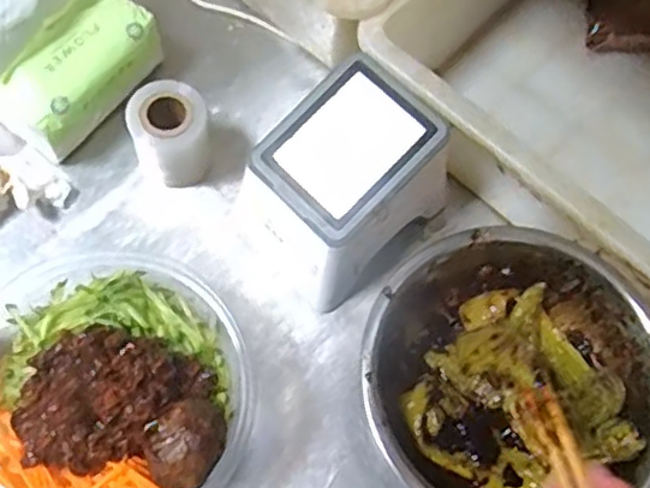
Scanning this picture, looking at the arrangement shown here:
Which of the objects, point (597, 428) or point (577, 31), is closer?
point (597, 428)

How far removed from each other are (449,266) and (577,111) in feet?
0.680

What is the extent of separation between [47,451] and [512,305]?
29.3 cm

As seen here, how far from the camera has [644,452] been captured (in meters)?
0.429

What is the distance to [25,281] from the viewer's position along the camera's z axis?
1.679ft

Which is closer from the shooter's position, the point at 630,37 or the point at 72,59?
the point at 72,59

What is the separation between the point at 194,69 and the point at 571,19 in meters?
0.307

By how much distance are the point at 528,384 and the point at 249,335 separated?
19.2cm

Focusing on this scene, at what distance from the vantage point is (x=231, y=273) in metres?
0.509

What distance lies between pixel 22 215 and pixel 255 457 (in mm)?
232

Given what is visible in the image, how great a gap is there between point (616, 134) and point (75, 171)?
414mm

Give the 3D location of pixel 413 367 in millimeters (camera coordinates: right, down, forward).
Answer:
(59, 81, 490)

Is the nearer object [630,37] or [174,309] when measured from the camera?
[174,309]

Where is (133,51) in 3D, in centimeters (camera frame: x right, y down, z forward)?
(-13.4, -13.5, 51.8)

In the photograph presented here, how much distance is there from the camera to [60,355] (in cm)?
40.5

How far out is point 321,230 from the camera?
450 millimetres

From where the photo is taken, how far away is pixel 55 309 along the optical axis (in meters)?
0.427

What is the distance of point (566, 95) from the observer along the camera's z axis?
596 mm

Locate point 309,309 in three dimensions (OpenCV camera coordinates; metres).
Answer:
(-0.011, 0.045, 0.504)

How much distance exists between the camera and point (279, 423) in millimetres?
480

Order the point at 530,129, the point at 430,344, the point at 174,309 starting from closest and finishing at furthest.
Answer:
the point at 174,309
the point at 430,344
the point at 530,129

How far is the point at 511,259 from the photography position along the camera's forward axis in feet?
1.585

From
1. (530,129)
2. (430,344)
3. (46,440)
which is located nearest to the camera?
(46,440)
